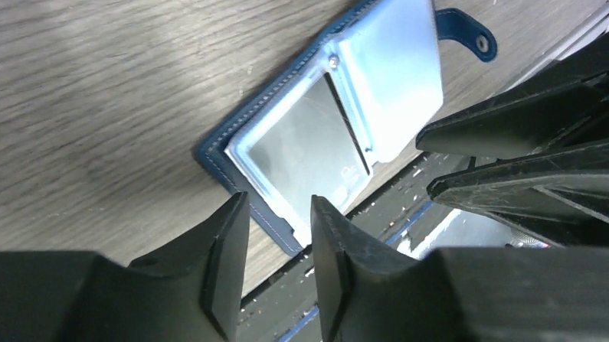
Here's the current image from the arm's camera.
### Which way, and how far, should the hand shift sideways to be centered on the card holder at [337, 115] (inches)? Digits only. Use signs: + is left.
-1.2

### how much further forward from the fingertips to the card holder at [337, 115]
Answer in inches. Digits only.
1.7

